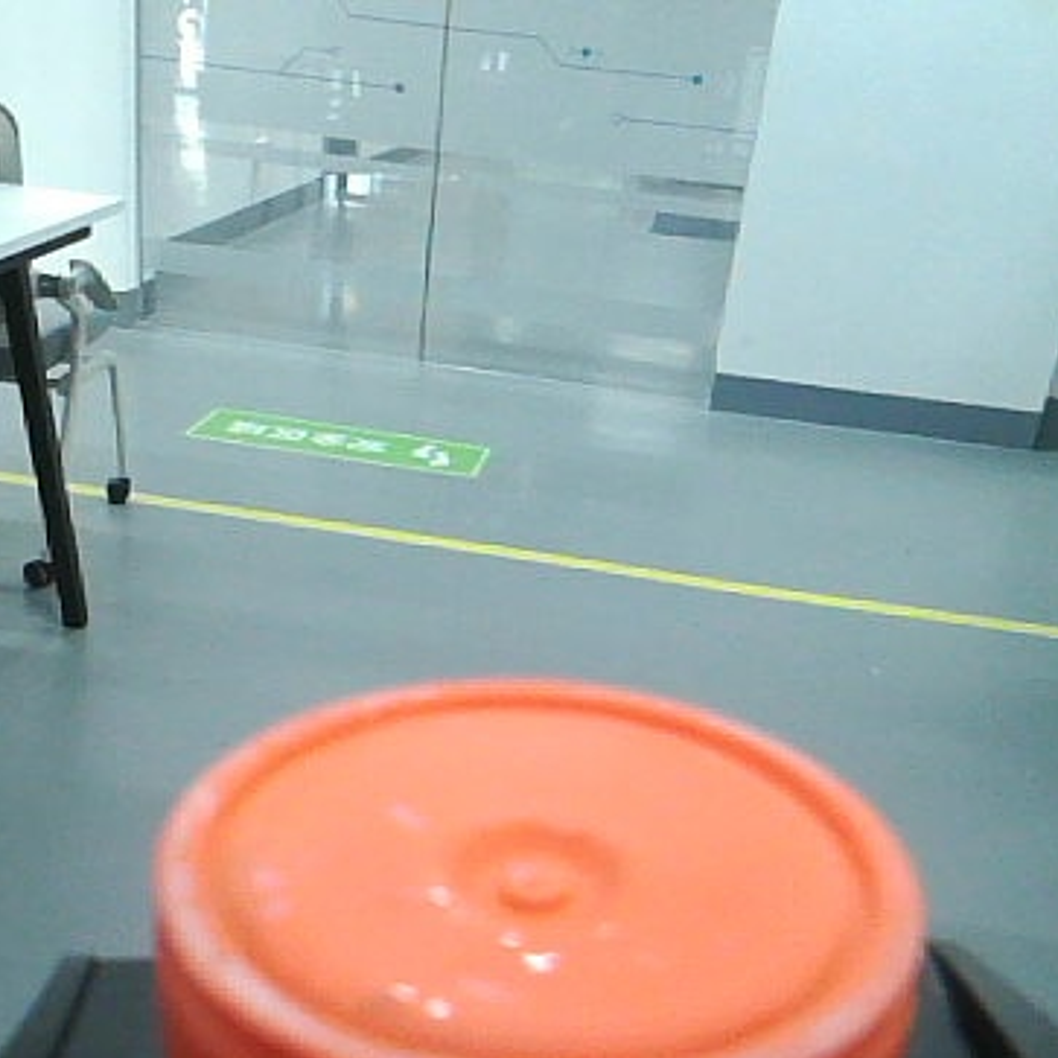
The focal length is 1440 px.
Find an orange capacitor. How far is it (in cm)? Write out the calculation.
Position in the image: (540, 995)
Endpoints: (161, 1039), (907, 1039)
Size in the image = 907 - 161 = 746 px
Actual size ≈ 4.0 cm
Depth = focal length × actual size / size in the image = 1440 × 4.0 / 746 = 7.7 cm
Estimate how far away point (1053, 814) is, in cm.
231.1
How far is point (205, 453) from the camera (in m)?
3.607
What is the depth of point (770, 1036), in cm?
7.3
